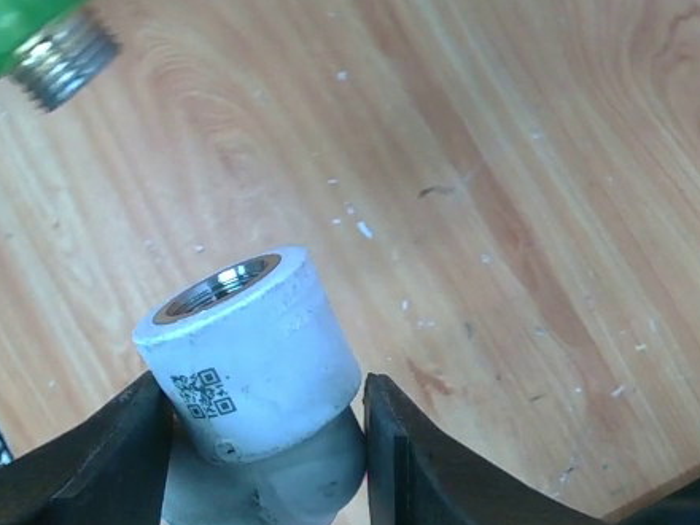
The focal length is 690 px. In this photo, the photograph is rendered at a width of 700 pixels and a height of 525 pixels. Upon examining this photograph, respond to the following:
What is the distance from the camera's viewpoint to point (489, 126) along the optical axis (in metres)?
0.306

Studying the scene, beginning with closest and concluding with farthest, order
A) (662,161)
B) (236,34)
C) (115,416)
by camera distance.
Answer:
(115,416) < (662,161) < (236,34)

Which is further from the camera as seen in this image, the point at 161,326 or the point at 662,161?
the point at 662,161

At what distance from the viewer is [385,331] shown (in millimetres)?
310

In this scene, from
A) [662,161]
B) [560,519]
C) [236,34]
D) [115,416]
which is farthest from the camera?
[236,34]

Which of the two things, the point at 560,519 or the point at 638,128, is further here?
the point at 638,128

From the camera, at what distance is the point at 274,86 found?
1.042ft

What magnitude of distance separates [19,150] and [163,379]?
0.857 feet

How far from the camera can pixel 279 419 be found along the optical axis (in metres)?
0.119

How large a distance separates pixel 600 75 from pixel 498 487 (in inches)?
10.05

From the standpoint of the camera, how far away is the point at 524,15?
12.02 inches

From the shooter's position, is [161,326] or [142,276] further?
[142,276]

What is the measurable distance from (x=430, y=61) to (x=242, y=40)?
3.42 inches

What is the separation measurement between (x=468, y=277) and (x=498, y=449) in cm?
7.7

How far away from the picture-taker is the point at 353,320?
1.022 ft

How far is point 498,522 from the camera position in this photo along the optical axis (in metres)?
0.070

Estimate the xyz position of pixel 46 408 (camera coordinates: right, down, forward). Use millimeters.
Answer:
(-152, 73, 328)

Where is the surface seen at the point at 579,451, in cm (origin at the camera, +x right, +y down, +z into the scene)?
(9.9, 8.2, 29.9)

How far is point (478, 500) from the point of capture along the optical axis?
7.9 centimetres

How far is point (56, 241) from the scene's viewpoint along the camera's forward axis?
329 mm

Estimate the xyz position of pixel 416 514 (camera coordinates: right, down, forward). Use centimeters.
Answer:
(0.8, 3.2, 8.5)

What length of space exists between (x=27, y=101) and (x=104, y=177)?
57 millimetres

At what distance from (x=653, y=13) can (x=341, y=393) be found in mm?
249
